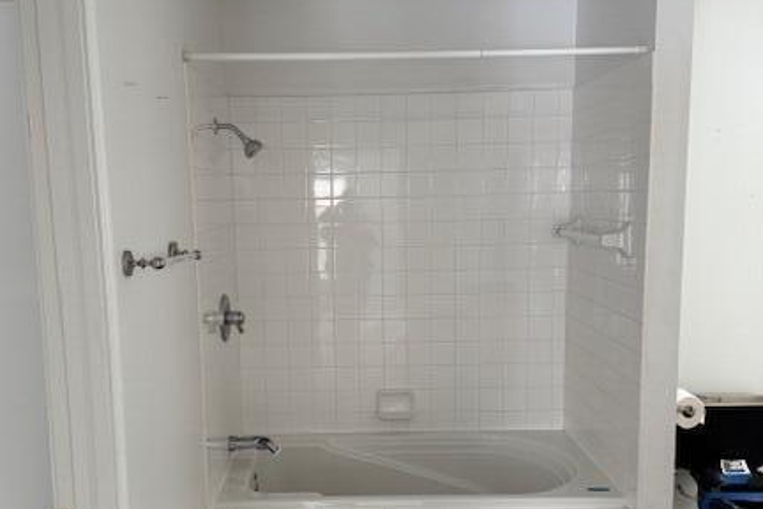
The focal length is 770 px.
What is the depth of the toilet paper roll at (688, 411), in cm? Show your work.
Opposite edges: (685, 389), (685, 430)
Real size ≈ 15.4 cm
Size in pixels = 430 − 389 = 41 px
Depth = focal length × real size / size in pixels = 770 × 15.4 / 41 = 289.2 cm
